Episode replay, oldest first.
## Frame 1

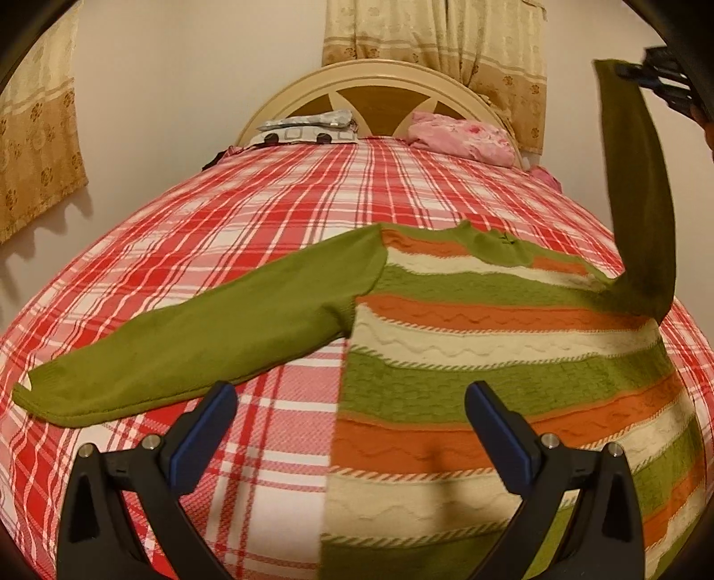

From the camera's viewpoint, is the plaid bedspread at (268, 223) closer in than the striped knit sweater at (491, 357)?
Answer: no
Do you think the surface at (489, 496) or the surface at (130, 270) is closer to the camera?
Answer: the surface at (489, 496)
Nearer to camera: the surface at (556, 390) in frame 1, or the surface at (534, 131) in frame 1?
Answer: the surface at (556, 390) in frame 1
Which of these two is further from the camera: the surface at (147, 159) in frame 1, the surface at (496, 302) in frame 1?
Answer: the surface at (147, 159) in frame 1
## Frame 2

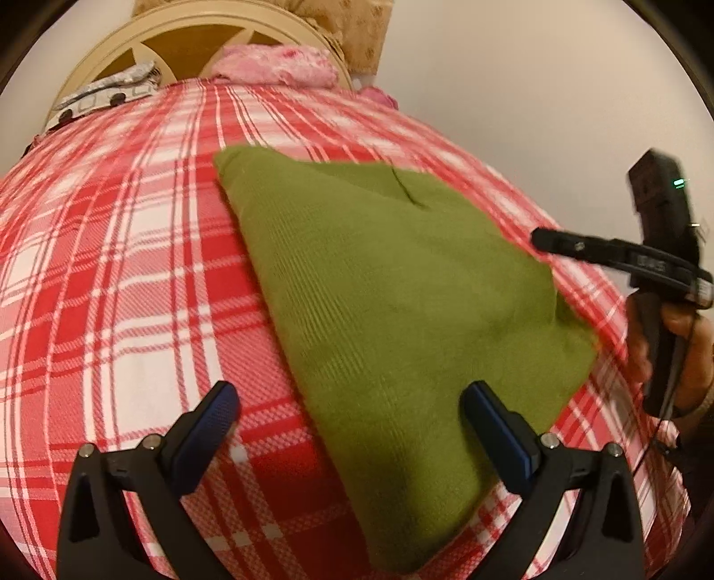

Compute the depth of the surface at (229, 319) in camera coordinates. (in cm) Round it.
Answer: about 14 cm
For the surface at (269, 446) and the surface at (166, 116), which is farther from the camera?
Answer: the surface at (166, 116)
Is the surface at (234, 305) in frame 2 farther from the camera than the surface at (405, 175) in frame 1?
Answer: no
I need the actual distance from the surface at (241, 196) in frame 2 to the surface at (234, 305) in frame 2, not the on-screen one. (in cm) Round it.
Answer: about 8 cm
